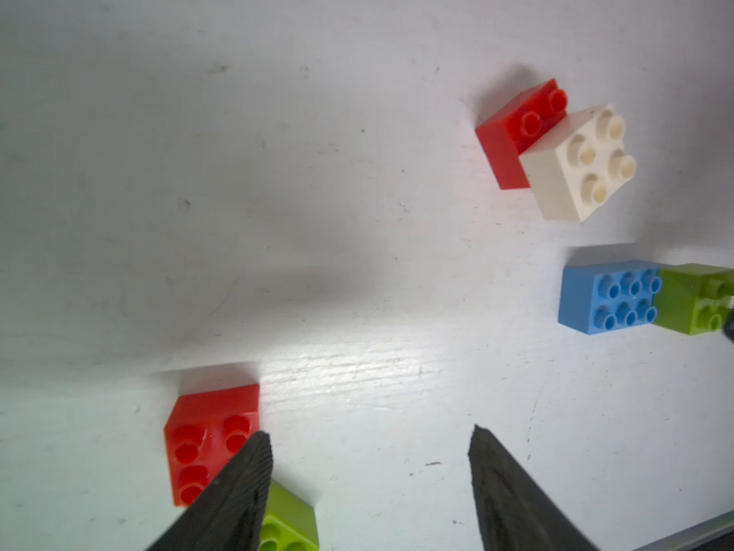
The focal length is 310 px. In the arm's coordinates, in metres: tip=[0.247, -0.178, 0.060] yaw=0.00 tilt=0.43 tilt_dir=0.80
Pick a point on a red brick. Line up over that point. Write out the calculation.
Red brick: pixel (517, 131)
Spot straight below the gripper: (340, 368)
Error right in the image: about 0.073 m
Error up in the image: about 0.098 m
Image right, in the arm's axes = (cos(yaw), sin(yaw)) = (cos(0.00), sin(0.00)) = (1.000, 0.000)
Image up, in the arm's axes = (-sin(yaw), cos(yaw)) = (0.000, 1.000)
Move = error right * image right + error up * image up = 0.073 * (1.000, 0.000) + 0.098 * (0.000, 1.000) = (0.073, 0.098) m
New position = tip + move = (0.247, -0.178) + (0.073, 0.098) = (0.320, -0.080) m
Length of the move = sqrt(0.073^2 + 0.098^2) = 0.122 m
Lined up before moving (within 0.02 m)? 0.122 >= 0.02, so no
